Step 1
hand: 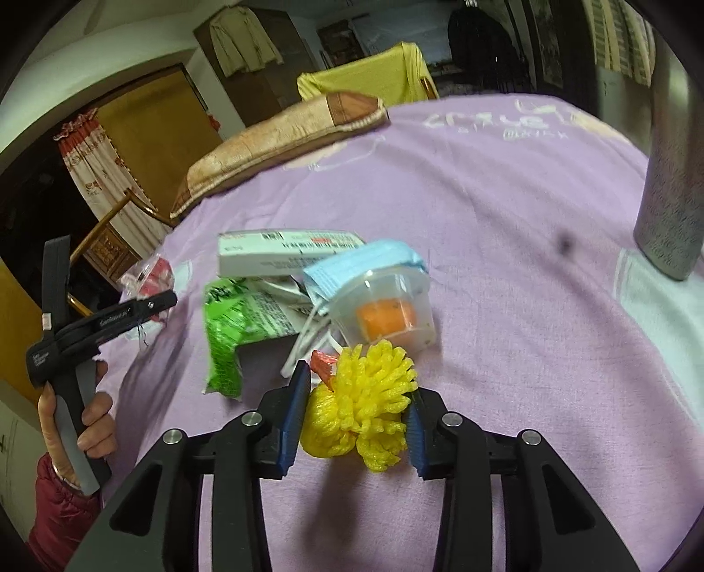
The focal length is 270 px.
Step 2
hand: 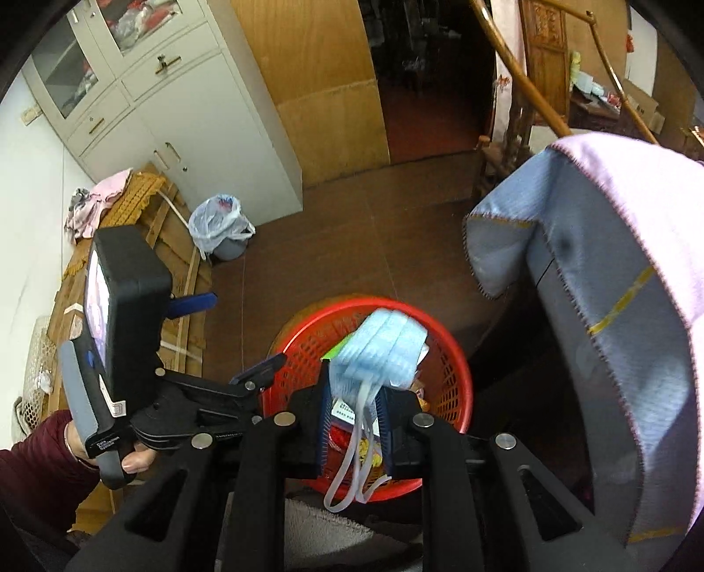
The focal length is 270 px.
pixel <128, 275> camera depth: 81 millimetres
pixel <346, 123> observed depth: 1204 millimetres
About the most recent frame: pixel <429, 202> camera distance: 1147 millimetres
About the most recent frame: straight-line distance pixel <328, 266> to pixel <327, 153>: 740 millimetres
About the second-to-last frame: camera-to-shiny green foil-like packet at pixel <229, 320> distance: 138 millimetres
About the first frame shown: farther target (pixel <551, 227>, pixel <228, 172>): pixel <228, 172>
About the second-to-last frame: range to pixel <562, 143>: 234 millimetres
